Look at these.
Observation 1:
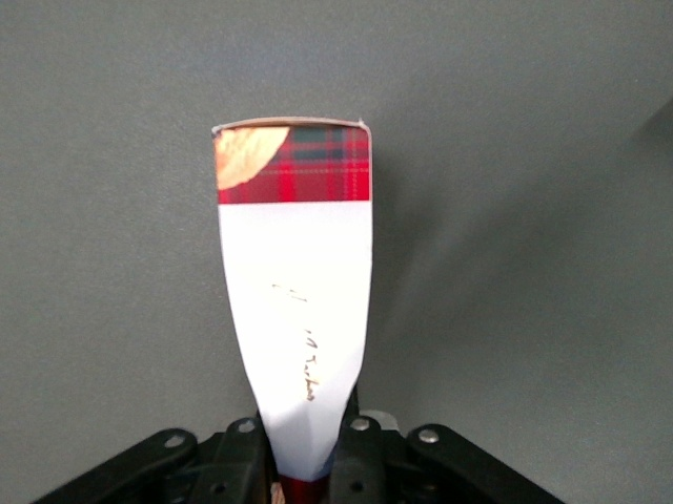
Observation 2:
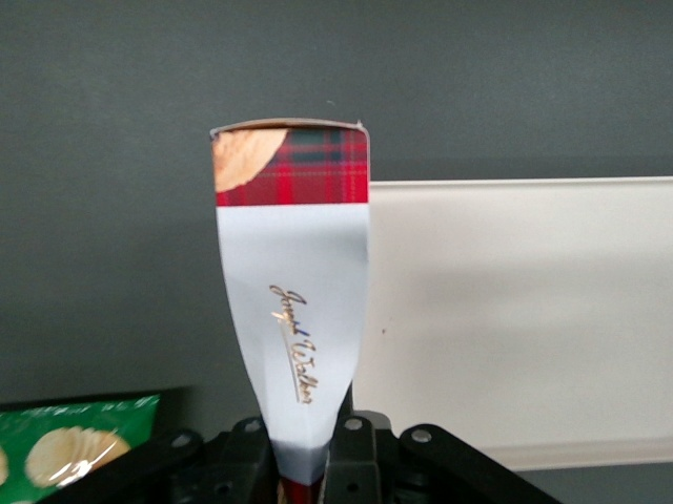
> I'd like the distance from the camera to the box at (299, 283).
Judging by eye, the box at (299, 283) is 121 mm from the camera.
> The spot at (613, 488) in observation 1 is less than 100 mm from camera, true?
no
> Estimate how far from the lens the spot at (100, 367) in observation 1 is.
From where the picture was taken, the spot at (100, 367) in observation 1 is about 198 mm away.
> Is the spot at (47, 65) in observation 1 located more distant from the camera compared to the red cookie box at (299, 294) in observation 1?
yes
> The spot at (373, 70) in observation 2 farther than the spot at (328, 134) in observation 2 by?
The spot at (373, 70) in observation 2 is more remote from the camera than the spot at (328, 134) in observation 2 by 216 mm.
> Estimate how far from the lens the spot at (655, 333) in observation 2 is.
The distance between the lens and the spot at (655, 333) in observation 2 is 378 mm.
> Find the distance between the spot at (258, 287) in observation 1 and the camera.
The distance between the lens and the spot at (258, 287) in observation 1 is 113 mm.
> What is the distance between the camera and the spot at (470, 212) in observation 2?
Looking through the camera, the spot at (470, 212) in observation 2 is about 350 mm away.
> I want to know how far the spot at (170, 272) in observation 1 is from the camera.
From the lens, the spot at (170, 272) in observation 1 is about 189 mm away.
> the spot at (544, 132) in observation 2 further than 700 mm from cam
no
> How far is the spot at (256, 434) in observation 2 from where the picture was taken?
Seen from the camera, the spot at (256, 434) in observation 2 lies at a depth of 113 mm.
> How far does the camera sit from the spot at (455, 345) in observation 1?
The z-distance from the camera to the spot at (455, 345) in observation 1 is 195 mm.
